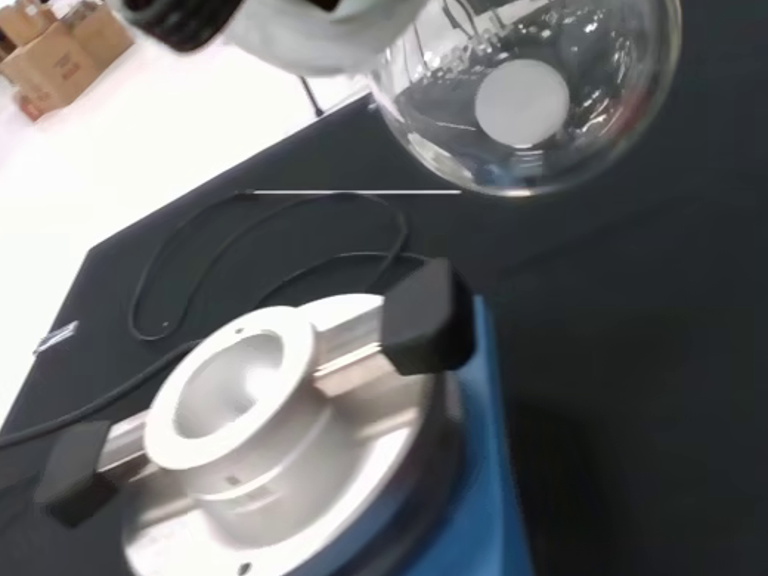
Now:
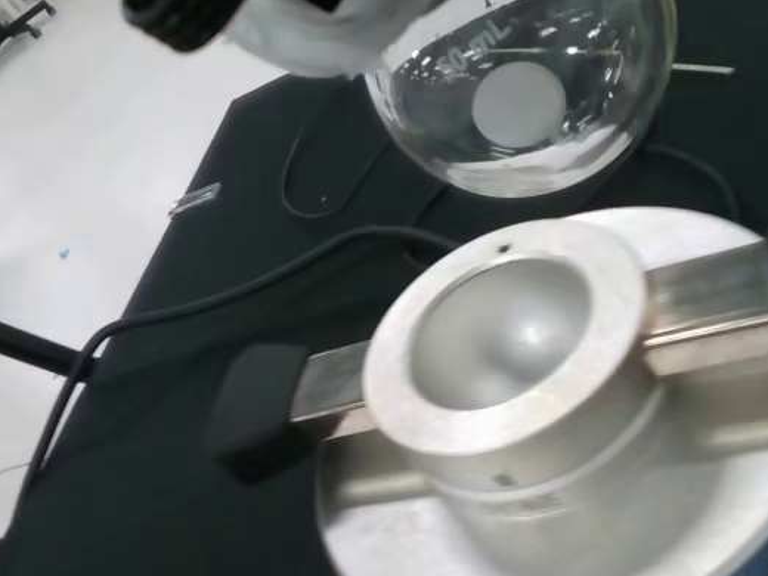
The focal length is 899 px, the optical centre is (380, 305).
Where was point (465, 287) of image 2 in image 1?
[215, 360]
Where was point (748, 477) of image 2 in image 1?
[376, 452]
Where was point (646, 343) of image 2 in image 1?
[314, 375]
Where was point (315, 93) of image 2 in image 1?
[158, 236]
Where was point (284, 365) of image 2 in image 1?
[93, 434]
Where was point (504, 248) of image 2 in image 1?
[239, 331]
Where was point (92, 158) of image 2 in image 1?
out of view
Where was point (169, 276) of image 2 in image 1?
[33, 406]
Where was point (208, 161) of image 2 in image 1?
[68, 305]
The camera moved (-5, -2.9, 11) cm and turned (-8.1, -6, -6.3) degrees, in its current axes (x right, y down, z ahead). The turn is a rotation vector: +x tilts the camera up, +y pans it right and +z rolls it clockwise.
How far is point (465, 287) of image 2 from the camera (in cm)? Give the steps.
Match in image 1: (215, 360)
Lens distortion: small
Corrected for the turn = (215, 360) rotated by (8.1, 6, 6.3) degrees = (312, 220)
Shift in x = 312 − 465 = -153 px
Pixels from centre = 312 − 380 = -68 px
Depth = (focal length × move right − pixels from centre × move ahead) / shift = (899 × (-5) − (-68) × 11) / (-153) = (-4495 − (-748)) / (-153) = -3747 / (-153) = 24.5 cm
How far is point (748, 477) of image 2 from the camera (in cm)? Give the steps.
Match in image 1: (376, 452)
Lens distortion: small
Corrected for the turn = (376, 452) rotated by (8.1, 6, 6.3) degrees = (461, 328)
Shift in x = 461 − 748 = -287 px
Pixels from centre = 461 − 380 = 81 px
Depth = (focal length × move right − pixels from centre × move ahead) / shift = (899 × (-5) − 81 × 11) / (-287) = (-4495 − 891) / (-287) = -5386 / (-287) = 18.8 cm
